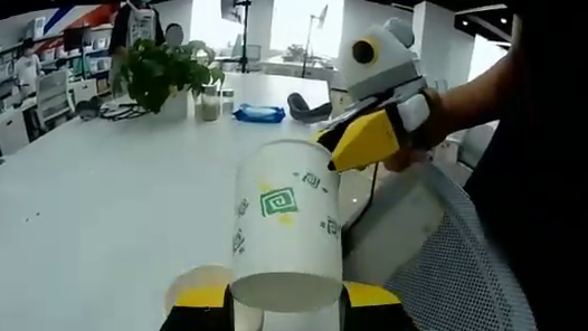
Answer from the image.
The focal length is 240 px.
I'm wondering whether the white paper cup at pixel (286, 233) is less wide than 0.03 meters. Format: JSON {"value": false}
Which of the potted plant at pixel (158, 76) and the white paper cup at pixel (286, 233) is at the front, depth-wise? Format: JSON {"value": "white paper cup"}
